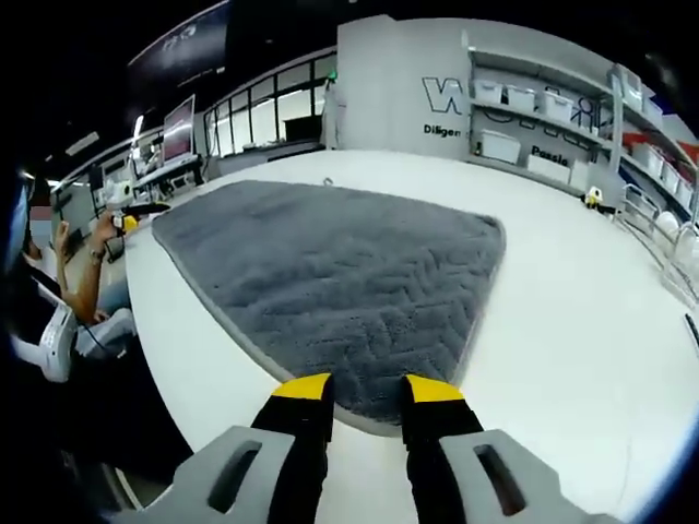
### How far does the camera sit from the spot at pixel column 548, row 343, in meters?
~0.13 m

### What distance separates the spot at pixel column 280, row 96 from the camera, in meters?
~3.50 m

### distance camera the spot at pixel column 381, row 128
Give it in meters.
~2.49 m

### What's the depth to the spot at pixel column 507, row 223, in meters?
~0.32 m

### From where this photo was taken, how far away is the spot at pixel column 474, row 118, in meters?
~1.93 m

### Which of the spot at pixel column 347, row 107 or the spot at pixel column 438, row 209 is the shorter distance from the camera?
the spot at pixel column 438, row 209

